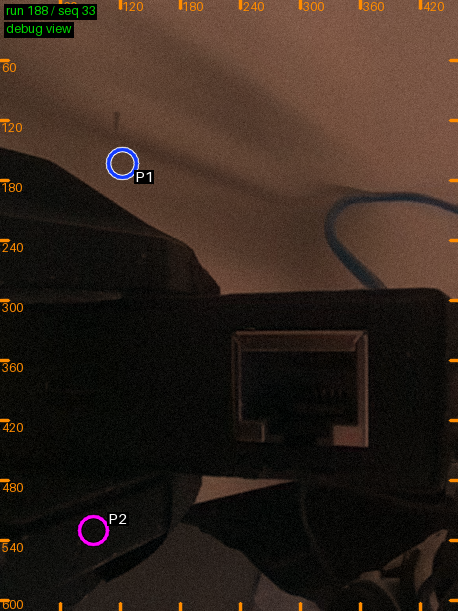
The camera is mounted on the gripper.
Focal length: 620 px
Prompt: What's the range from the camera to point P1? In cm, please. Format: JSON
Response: {"value_cm": 21.4}

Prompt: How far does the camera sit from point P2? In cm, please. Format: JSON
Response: {"value_cm": 6.6}

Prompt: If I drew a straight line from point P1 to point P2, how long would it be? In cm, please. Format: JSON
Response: {"value_cm": 16.7}

